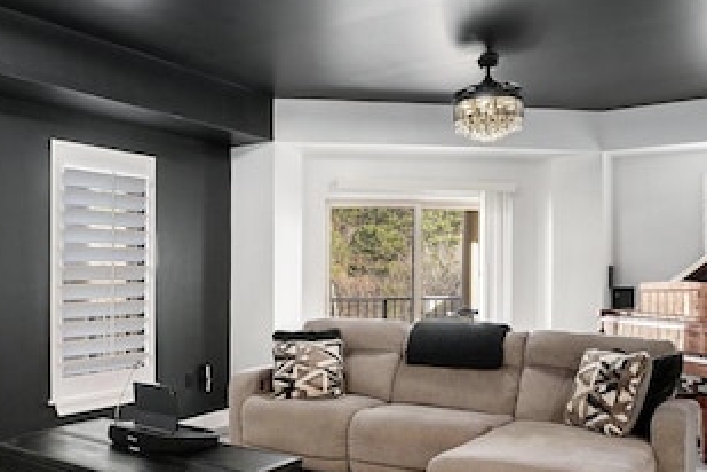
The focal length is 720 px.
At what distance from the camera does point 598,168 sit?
678cm

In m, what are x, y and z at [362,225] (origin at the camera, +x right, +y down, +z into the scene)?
(0.06, -0.08, 6.88)

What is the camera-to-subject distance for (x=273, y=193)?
5.85 meters

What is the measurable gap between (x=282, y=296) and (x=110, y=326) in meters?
1.63

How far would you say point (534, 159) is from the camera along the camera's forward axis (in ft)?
22.9

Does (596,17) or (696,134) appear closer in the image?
(596,17)

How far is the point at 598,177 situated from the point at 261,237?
307 cm

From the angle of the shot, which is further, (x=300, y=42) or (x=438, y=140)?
(x=438, y=140)

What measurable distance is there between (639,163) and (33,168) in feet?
17.5

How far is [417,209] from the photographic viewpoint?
6.97 metres

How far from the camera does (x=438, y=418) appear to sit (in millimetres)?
4086

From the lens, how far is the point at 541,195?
701cm

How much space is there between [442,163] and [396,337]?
2460mm

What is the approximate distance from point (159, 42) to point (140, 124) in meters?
0.84

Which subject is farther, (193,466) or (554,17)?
(554,17)

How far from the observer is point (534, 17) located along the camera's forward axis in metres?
4.25

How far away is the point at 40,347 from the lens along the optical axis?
426cm

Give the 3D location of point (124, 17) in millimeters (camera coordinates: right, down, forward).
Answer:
(-1261, -1183, 3929)

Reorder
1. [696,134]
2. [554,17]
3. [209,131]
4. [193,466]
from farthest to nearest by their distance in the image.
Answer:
[696,134]
[209,131]
[554,17]
[193,466]

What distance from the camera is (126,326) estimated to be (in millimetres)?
4862

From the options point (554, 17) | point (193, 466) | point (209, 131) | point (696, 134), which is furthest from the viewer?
point (696, 134)

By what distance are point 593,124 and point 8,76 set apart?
4934 millimetres

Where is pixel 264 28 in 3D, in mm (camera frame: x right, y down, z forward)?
(-534, -1175, 4240)
